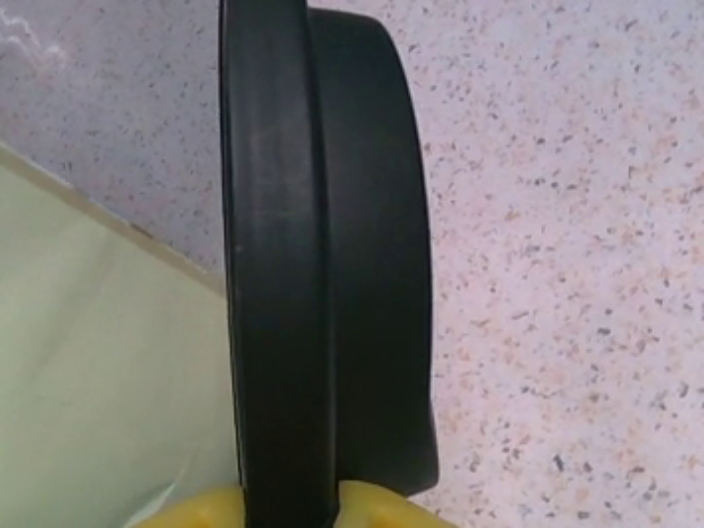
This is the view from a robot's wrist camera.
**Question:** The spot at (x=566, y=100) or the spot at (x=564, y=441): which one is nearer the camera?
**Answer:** That would be the spot at (x=564, y=441).

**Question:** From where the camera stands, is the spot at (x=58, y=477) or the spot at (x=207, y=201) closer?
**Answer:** The spot at (x=58, y=477) is closer to the camera.

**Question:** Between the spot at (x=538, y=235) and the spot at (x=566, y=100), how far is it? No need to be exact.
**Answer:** Close to 60 mm.

